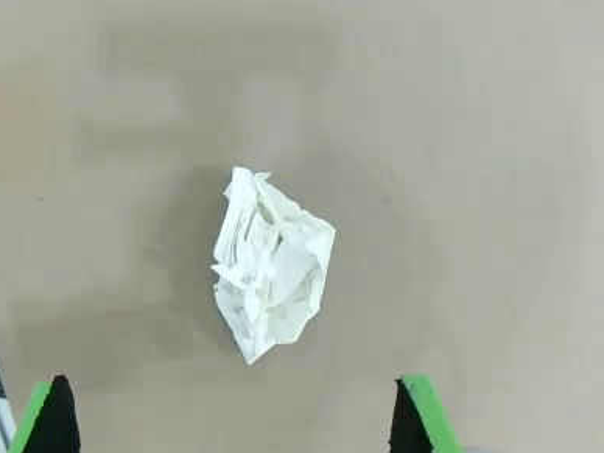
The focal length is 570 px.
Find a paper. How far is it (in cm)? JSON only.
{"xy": [271, 251], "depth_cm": 18.5}
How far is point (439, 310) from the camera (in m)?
0.21
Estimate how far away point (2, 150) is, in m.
0.19
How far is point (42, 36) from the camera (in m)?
0.18
